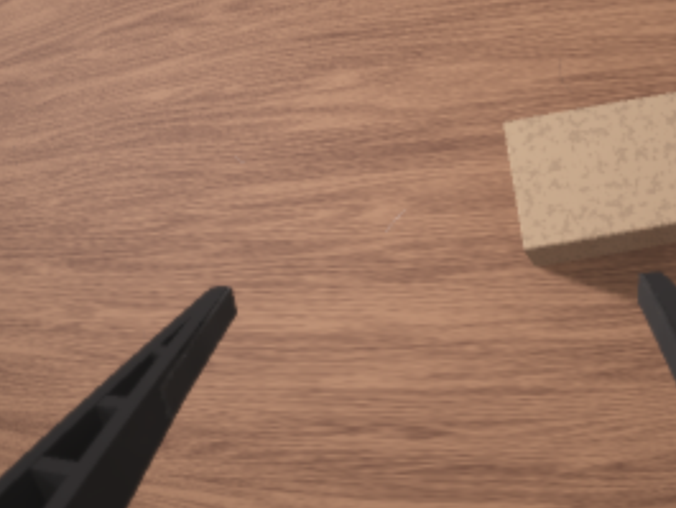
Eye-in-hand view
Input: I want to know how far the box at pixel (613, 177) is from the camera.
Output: I'd say 222mm.
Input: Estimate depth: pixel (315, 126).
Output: 358mm from the camera.
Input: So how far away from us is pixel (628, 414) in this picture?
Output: 286mm or so.
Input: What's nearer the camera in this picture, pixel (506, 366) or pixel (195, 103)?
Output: Pixel (506, 366) is the nearer one.
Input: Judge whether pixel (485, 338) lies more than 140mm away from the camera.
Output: Yes
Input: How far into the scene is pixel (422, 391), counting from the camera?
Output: Somewhere near 323mm.
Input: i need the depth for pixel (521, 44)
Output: That's 322mm.
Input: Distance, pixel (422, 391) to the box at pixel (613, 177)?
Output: I get 152mm.
